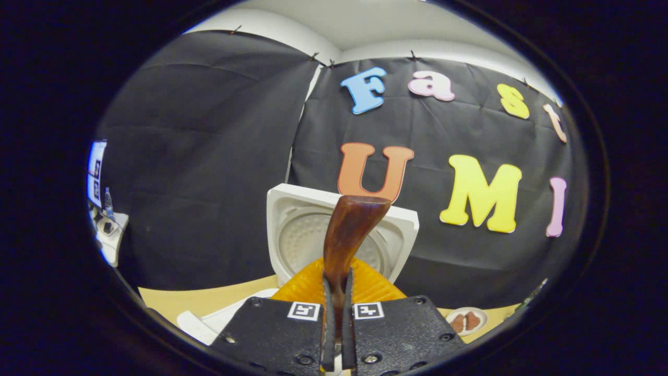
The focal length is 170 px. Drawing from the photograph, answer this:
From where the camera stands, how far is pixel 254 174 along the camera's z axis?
683 millimetres

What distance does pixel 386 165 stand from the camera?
0.650 m

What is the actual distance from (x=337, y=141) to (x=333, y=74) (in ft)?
1.840

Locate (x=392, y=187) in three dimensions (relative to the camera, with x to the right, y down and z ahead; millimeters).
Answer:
(222, -21, 629)

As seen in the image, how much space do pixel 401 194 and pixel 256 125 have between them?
704 mm

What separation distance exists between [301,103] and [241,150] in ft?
1.406

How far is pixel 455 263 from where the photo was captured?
17.82 inches

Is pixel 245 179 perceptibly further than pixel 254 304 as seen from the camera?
Yes

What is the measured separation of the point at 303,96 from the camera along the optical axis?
768 millimetres

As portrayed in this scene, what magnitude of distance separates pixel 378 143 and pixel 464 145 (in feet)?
1.245

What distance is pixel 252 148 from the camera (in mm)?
654

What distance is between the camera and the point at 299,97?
75.3cm

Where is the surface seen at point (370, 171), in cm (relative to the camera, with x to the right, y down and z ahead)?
(14.4, -9.5, 67.5)

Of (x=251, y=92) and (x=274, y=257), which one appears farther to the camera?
(x=251, y=92)

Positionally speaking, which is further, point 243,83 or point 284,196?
point 243,83

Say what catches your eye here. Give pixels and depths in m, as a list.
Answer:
- spoon (347,235): 0.089 m

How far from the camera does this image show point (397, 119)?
0.642 meters

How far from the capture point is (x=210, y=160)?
0.536 meters
